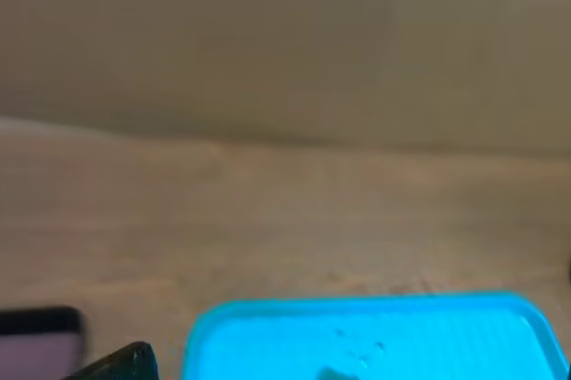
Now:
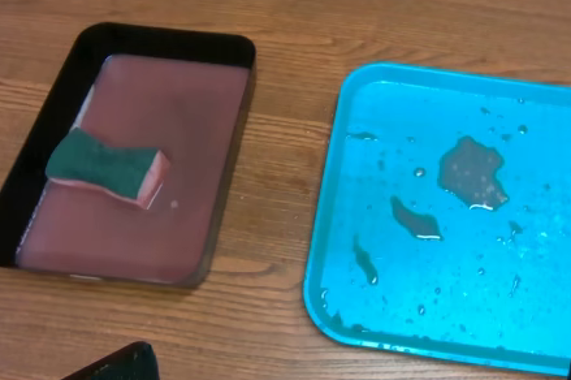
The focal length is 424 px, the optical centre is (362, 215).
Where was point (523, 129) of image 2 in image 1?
[380, 346]
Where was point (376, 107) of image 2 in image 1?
[228, 353]
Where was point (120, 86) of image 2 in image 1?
out of view
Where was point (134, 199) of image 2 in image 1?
out of view
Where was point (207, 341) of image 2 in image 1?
out of view
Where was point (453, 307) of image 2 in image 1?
out of view
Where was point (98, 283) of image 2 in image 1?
out of view
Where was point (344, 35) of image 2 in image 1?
[190, 273]
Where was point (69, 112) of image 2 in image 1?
out of view
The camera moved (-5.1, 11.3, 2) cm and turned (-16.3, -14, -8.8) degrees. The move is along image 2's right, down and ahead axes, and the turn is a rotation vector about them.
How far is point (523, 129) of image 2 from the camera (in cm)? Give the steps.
Same point in image 1: (380, 346)
Lens distortion: small
Corrected for the turn = (380, 346) rotated by (16.3, 14, 8.8) degrees = (473, 233)
Parallax in y = 233 - 129 = 104 px
Pixels from centre = 233 - 215 = 18 px
Depth = (focal length × move down - pixels from centre × move ahead) / parallax = (424 × 11.3 - 18 × 2) / 104 = (4791.2 - 36) / 104 = 4755.2 / 104 = 45.7 cm
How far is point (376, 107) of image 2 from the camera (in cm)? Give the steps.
Same point in image 1: (228, 353)
Lens distortion: small
Corrected for the turn = (228, 353) rotated by (16.3, 14, 8.8) degrees = (331, 212)
Parallax in y = 212 - 107 = 105 px
Pixels from centre = 212 - 215 = -3 px
Depth = (focal length × move down - pixels from centre × move ahead) / parallax = (424 × 11.3 - (-3) × 2) / 105 = (4791.2 - (-6)) / 105 = 4797.2 / 105 = 45.7 cm
